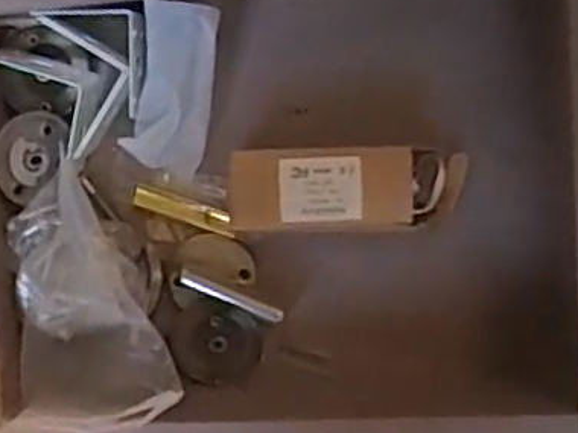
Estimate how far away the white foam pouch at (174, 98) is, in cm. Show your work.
Opposite edges: (188, 2), (157, 169)
Real size ≈ 10.9 cm
Apparent size = √((188 - 157)² + (169 - 2)²) = 170 px
Focal length ≈ 910 px
Distance from the camera = focal length × real size / apparent size = 910 × 10.9 / 170 = 58.3 cm
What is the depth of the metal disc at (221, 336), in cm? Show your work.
Opposite edges: (167, 340), (263, 340)
Real size ≈ 6.6 cm
Apparent size = 263 - 167 = 96 px
Distance from the camera = focal length × real size / apparent size = 910 × 6.6 / 96 = 62.6 cm
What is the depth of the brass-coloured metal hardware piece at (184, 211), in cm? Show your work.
Opposite edges: (133, 194), (230, 224)
Real size ≈ 7.0 cm
Apparent size = √((230 - 133)² + (224 - 194)²) = 102 px
Distance from the camera = focal length × real size / apparent size = 910 × 7.0 / 102 = 62.5 cm
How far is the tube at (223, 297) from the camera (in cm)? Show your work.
Opposite edges: (177, 276), (283, 319)
Real size ≈ 7.6 cm
Apparent size = √((283 - 177)² + (319 - 276)²) = 114 px
Distance from the camera = focal length × real size / apparent size = 910 × 7.6 / 114 = 60.7 cm
